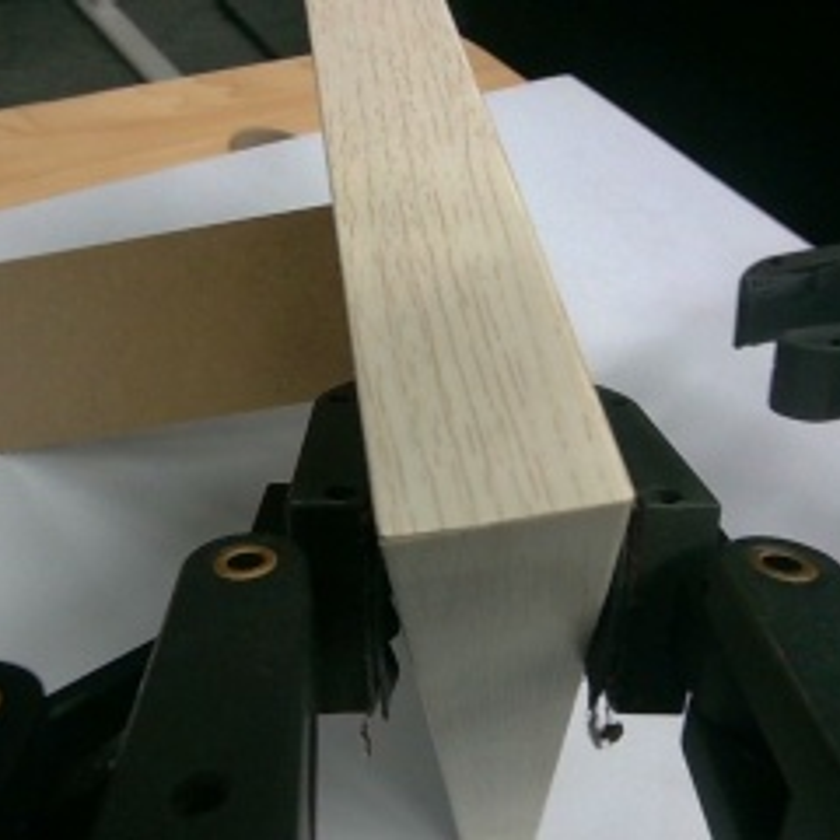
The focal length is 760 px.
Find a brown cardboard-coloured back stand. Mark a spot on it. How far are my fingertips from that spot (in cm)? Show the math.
Where the fingertips would meet: at (463, 471), depth ≈ 11.4 cm
Brown cardboard-coloured back stand: at (124, 344), depth ≈ 23.5 cm
Ahead = object depth − fingertip depth = 23.5 − 11.4 = 12.1 cm
Right of the fingertips ≈ -9.5 cm
Down from the fingertips ≈ -3.1 cm
Straight-line distance = √(ahead² + right² + down²) = √(12.1² + (-9.5)² + (-3.1)²) = 15.7 cm
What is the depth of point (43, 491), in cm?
25.4
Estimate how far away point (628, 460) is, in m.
0.09
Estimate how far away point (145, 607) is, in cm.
23.8
